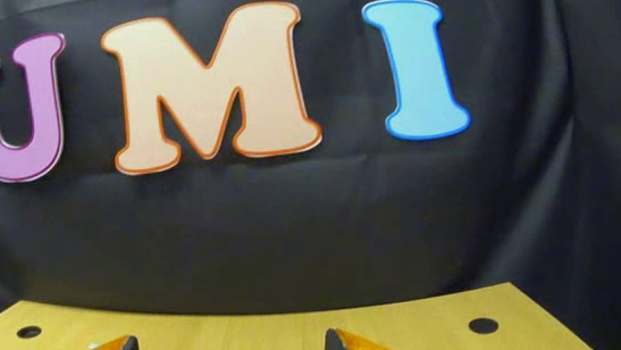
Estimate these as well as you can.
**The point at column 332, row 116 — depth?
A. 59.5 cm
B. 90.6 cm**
A. 59.5 cm

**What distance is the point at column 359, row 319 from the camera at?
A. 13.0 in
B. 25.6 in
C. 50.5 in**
B. 25.6 in

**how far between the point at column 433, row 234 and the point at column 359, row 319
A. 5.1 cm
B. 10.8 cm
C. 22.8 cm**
C. 22.8 cm

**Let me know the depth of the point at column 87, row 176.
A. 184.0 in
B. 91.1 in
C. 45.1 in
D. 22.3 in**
D. 22.3 in

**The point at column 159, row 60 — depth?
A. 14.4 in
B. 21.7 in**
B. 21.7 in

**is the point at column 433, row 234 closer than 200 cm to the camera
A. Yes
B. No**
A. Yes

